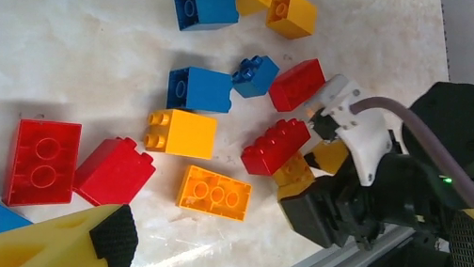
Should the robot move its gripper left or right to line up with the red lego at (x=42, y=163)?
left
On the image's horizontal axis, does the blue brick at (x=205, y=7) fall left or right of the red lego at (x=42, y=163)?
right
vertically in the picture, does the blue brick at (x=205, y=7) go down or up to reach the red lego at (x=42, y=163)?
down
Toward the orange-yellow brick at (x=212, y=193), does the blue brick at (x=205, y=7) need to move up or down in the image?
down
For a robot that picked up the red lego at (x=42, y=163), which way would it carry it to reach the orange-yellow brick at (x=212, y=193), left or right in the frame?
right
